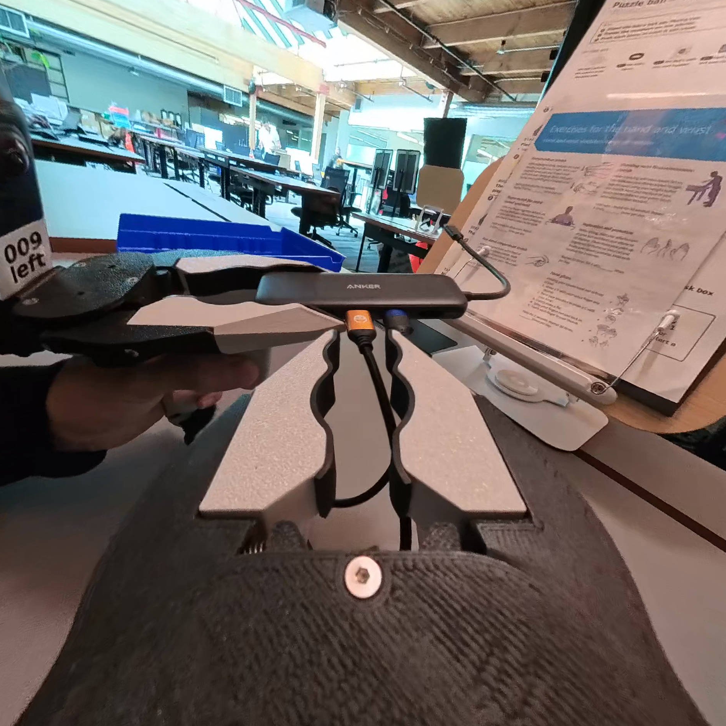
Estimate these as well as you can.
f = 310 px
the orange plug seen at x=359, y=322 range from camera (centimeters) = 15.4
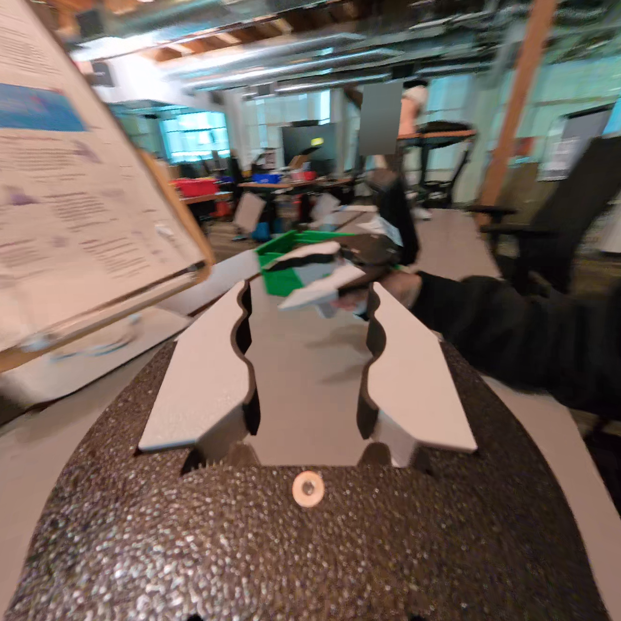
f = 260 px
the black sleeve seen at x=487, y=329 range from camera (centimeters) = 32.0
